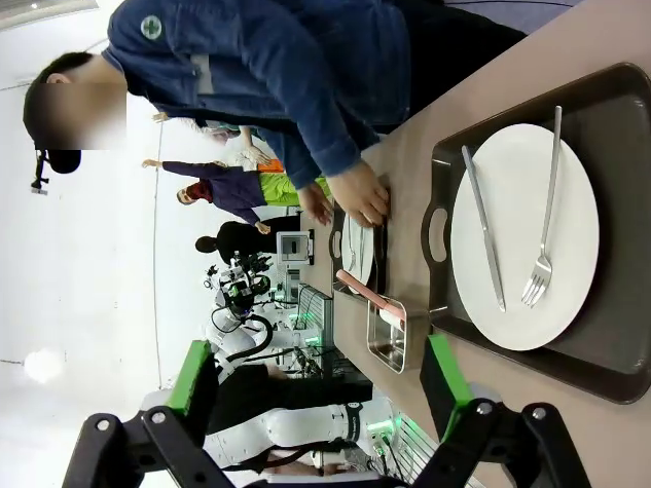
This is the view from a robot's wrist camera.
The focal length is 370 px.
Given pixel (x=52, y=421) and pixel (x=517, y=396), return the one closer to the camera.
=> pixel (x=517, y=396)
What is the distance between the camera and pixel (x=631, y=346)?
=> 0.24m
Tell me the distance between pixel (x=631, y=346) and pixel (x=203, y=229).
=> 4.67m
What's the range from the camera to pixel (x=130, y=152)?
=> 4.27m
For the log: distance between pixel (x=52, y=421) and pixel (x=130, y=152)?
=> 3.85m
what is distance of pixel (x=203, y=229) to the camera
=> 4.54m
